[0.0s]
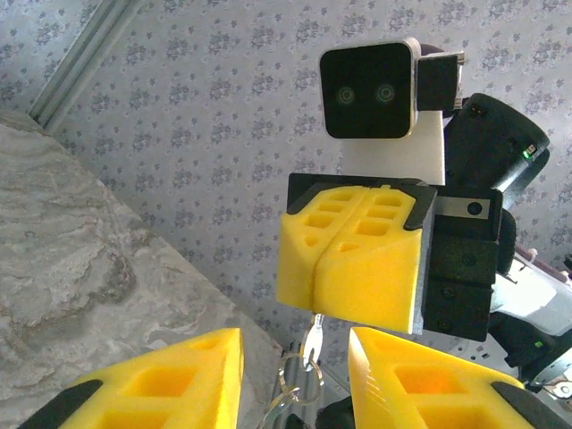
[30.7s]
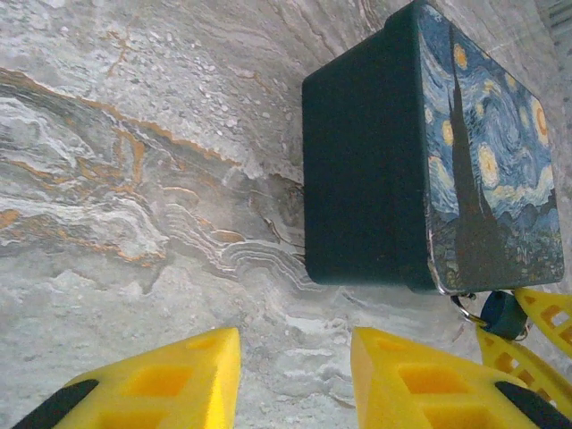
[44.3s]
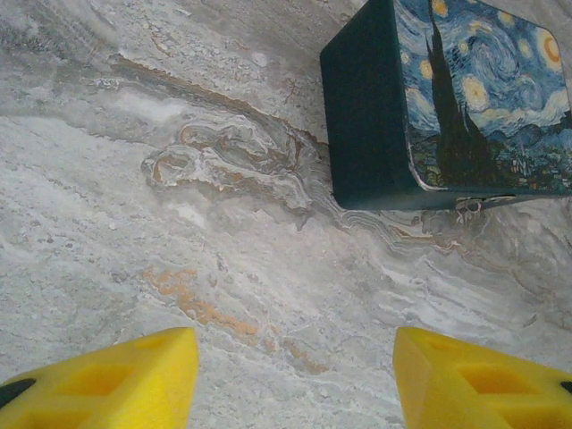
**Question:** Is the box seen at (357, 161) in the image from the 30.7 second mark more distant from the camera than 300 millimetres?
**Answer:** no

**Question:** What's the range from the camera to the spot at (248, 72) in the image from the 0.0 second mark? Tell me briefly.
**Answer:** 689 millimetres from the camera.

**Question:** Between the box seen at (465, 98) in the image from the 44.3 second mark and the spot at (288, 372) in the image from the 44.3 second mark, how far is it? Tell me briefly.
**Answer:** approx 192 millimetres

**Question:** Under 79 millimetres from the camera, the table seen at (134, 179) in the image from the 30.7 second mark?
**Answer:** no

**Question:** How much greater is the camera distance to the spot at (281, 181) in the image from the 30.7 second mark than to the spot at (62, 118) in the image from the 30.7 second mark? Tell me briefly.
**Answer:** 61 millimetres, approximately.

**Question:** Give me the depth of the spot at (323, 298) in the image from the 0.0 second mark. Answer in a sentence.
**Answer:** It's roughly 99 millimetres from the lens.

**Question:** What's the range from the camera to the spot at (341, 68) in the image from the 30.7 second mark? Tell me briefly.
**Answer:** About 176 millimetres from the camera.

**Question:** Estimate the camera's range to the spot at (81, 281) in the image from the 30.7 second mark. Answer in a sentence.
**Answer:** Its depth is about 123 millimetres.

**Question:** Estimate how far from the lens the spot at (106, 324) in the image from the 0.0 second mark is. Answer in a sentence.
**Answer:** The camera is 460 millimetres from the spot at (106, 324) in the image from the 0.0 second mark.

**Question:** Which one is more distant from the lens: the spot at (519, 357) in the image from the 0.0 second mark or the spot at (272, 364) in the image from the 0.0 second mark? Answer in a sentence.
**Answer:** The spot at (272, 364) in the image from the 0.0 second mark lies farther out.

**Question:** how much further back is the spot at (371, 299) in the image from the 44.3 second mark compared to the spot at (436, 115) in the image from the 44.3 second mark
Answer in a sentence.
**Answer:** It's 53 millimetres farther away.

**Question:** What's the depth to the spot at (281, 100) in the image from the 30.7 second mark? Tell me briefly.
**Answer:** 193 millimetres from the camera.

